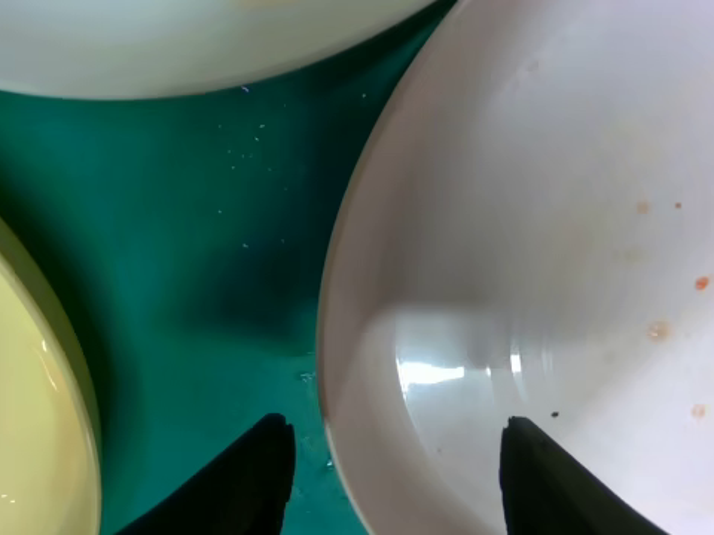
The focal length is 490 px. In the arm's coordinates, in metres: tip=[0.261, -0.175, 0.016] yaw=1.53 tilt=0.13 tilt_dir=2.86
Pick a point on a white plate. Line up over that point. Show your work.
White plate: pixel (634, 223)
Going straight down, the gripper lands at: (391, 397)
Gap right in the picture ≈ 0.051 m
Gap up in the picture ≈ 0.039 m
Picture right, in the arm's axes = (cos(yaw), sin(yaw)) = (cos(1.53), sin(1.53)) = (0.041, 0.999)
Picture up, in the arm's axes = (-sin(yaw), cos(yaw)) = (-0.999, 0.041)
Move = gap right × picture right + gap up × picture up = 0.051 × (0.041, 0.999) + 0.039 × (-0.999, 0.041) = (-0.037, 0.053) m
New position = tip + move = (0.261, -0.175) + (-0.037, 0.053) = (0.224, -0.122) m
Length of the move = √((-0.037)² + 0.053²) = 0.065 m
Lined up already (within 0.02 m)? 0.065 ≥ 0.02, so no
